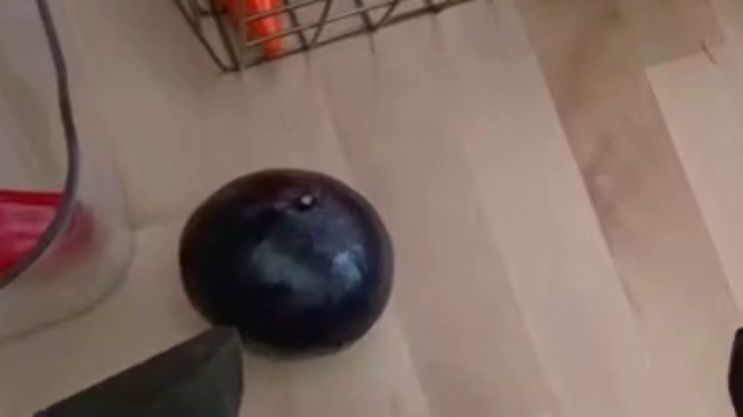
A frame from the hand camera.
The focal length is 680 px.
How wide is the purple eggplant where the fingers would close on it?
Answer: 0.067 metres
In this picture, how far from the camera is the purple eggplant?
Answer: 0.208 metres
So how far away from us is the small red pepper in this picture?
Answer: 0.216 metres
